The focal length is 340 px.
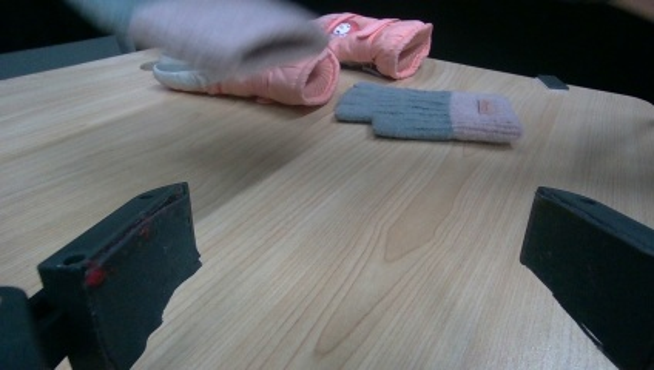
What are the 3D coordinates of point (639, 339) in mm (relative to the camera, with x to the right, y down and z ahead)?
(60, 30, 64)

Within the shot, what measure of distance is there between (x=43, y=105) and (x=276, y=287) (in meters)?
0.33

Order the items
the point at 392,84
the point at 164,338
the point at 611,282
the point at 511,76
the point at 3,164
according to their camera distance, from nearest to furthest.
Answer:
the point at 611,282 < the point at 164,338 < the point at 3,164 < the point at 392,84 < the point at 511,76

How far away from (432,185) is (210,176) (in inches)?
5.90

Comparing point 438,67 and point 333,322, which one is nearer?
point 333,322

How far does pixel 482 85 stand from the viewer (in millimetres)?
386

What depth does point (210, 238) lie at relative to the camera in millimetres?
180

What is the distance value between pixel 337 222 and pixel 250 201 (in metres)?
0.06

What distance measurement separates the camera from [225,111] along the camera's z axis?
0.31 meters

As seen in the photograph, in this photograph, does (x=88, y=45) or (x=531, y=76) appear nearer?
(x=531, y=76)

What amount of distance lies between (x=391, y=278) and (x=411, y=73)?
30.9 cm

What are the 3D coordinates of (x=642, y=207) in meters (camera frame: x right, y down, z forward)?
(0.199, 0.014, 0.209)

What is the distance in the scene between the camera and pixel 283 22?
184 mm

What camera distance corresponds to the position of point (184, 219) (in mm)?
86

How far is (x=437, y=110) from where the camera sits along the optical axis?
0.980 feet

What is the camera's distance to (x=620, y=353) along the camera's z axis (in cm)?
6.5

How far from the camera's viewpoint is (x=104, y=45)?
4.724 feet

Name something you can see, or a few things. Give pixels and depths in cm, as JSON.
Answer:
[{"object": "matching grey glove", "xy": [432, 116], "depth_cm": 28.8}]
